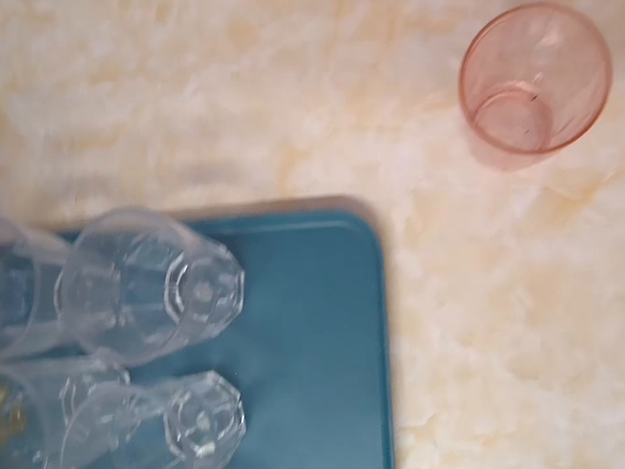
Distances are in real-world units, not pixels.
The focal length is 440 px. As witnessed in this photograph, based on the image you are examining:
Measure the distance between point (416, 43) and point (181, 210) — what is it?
0.213m

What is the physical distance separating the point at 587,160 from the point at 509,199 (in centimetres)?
5.4

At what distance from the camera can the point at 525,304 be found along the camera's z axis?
0.917 feet

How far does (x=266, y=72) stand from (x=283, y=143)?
55mm

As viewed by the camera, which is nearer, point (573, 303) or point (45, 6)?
point (573, 303)

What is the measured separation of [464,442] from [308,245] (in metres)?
0.167

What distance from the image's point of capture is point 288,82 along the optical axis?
343mm

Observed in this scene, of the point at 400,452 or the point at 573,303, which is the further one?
the point at 400,452

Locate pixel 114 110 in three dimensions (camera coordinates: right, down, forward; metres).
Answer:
(-0.161, -0.094, 0.384)

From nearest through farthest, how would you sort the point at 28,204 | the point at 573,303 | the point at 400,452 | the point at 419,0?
the point at 573,303 < the point at 400,452 < the point at 419,0 < the point at 28,204

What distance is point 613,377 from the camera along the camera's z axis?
0.854ft

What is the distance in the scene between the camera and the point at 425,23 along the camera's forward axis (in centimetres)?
31.8

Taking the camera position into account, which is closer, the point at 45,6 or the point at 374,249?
the point at 374,249

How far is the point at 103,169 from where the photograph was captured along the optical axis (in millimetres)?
381

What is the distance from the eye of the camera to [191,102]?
0.365 metres

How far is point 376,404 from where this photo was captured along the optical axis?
0.966 feet

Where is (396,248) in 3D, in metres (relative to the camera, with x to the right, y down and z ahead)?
(0.061, 0.010, 0.307)

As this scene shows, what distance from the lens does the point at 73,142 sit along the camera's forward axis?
0.392 meters

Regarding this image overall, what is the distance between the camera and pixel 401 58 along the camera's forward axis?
32.1cm

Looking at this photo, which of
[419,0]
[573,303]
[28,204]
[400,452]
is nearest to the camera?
[573,303]

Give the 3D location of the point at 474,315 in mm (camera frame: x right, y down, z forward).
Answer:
(111, 52, 288)

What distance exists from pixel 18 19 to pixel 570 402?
1.735 feet

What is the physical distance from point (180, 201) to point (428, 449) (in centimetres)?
25.4
